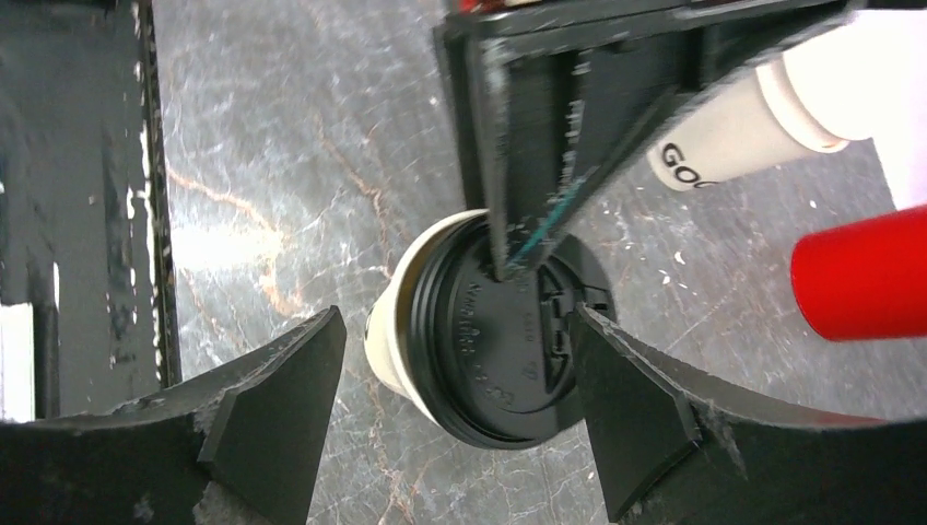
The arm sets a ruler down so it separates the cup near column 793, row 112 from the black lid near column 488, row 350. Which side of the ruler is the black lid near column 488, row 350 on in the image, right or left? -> Left
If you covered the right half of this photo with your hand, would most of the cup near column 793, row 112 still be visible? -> No
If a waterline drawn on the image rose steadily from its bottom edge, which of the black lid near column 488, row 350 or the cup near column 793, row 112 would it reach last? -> The cup
